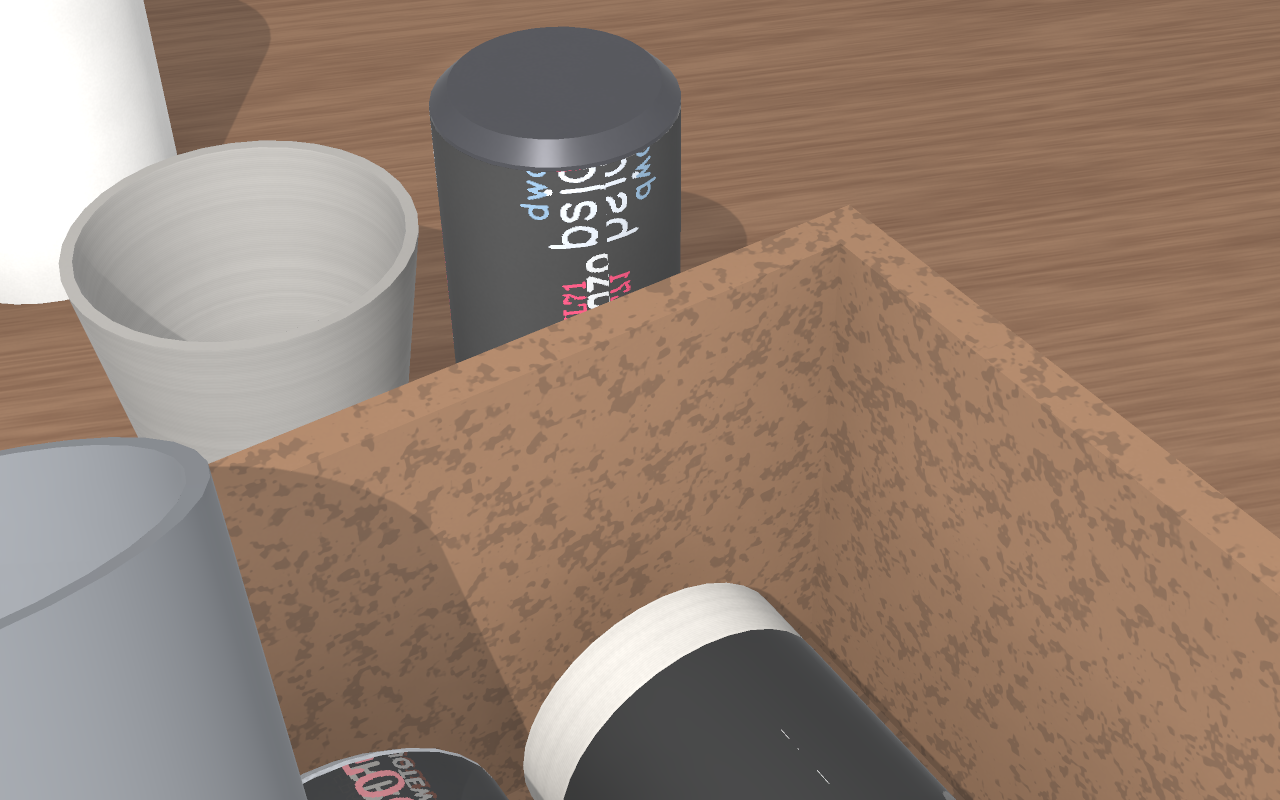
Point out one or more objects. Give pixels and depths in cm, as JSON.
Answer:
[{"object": "cup", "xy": [244, 280], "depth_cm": 46.2}]

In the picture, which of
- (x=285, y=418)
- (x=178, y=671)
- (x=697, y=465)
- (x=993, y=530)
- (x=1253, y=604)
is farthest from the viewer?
(x=285, y=418)

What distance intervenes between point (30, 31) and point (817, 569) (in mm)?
258

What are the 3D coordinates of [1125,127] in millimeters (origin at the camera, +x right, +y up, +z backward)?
(164, 92, -599)

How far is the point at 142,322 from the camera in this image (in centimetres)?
44.5

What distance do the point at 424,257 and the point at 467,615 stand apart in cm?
21.9

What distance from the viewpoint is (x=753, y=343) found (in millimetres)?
352

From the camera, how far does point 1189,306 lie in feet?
1.726

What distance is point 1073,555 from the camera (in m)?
0.322

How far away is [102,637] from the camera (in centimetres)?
19.2

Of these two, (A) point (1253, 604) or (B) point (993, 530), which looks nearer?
(A) point (1253, 604)

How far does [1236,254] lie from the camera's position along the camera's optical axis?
54.5 cm

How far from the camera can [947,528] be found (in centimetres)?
35.5

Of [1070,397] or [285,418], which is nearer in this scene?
[1070,397]

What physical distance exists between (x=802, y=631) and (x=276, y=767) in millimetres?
220

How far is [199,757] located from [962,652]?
20.3 cm

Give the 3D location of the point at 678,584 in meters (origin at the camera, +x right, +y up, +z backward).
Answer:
(0.008, -0.040, -0.384)

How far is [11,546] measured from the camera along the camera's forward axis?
0.257m
